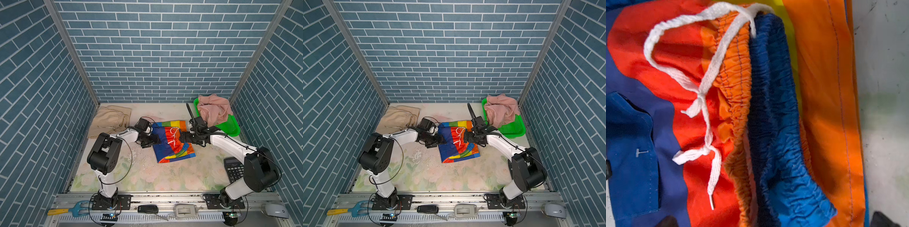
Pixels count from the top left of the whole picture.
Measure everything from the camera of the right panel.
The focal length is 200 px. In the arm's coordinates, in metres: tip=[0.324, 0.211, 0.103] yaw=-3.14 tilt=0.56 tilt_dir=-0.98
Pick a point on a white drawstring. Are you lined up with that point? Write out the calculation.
White drawstring: at (702, 101)
Going straight down, the gripper lands at: (787, 187)
Error right in the image ~ -0.066 m
Error up in the image ~ 0.055 m
Image right, in the arm's axes = (cos(yaw), sin(yaw)) = (cos(-3.14), sin(-3.14)) = (-1.000, -0.002)
Image up, in the arm's axes = (-sin(yaw), cos(yaw)) = (0.002, -1.000)
Move = error right * image right + error up * image up = -0.066 * (-1.000, -0.002) + 0.055 * (0.002, -1.000) = (0.066, -0.055) m
Goal = tip + move = (0.324, 0.211) + (0.066, -0.055) = (0.390, 0.156) m
Distance to move = sqrt(0.066**2 + (-0.055)**2) = 0.086 m
Lined up (within 0.02 m)? 0.086 >= 0.02, so no
